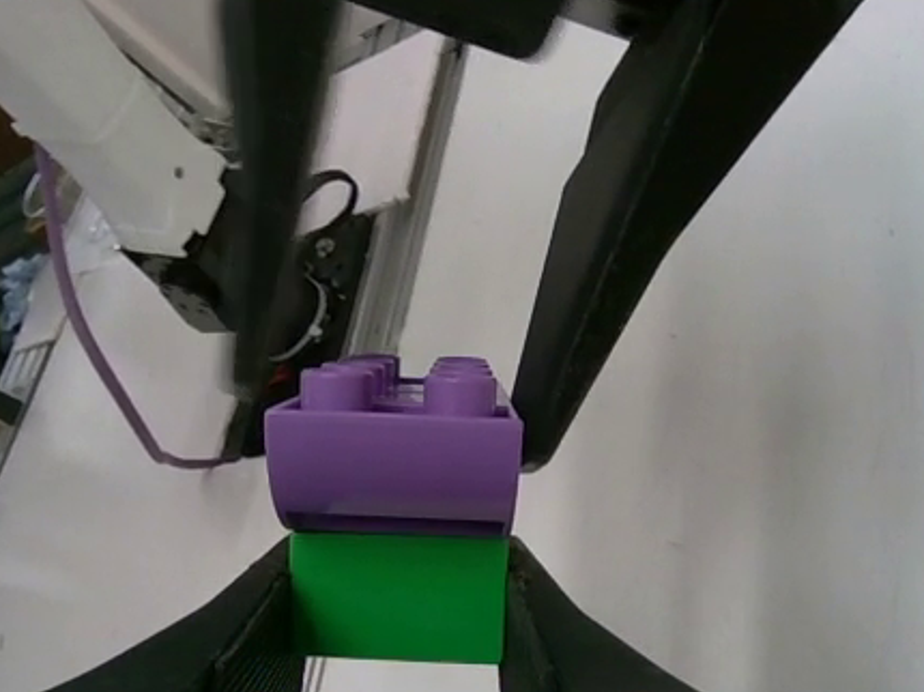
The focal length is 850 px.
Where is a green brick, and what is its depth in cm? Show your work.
Pixel: (398, 596)
Edge pixels: (296, 595), (504, 600)
Apparent size = √((504 − 296)² + (600 − 595)²) = 208 px
Physical size ≈ 3.0 cm
Depth = focal length × physical size ÷ apparent size = 850 × 3.0 ÷ 208 = 12.3 cm
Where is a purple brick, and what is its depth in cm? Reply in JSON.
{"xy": [394, 445], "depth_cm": 10.4}
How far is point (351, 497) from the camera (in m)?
0.107
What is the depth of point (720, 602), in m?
0.356
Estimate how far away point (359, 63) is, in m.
0.758
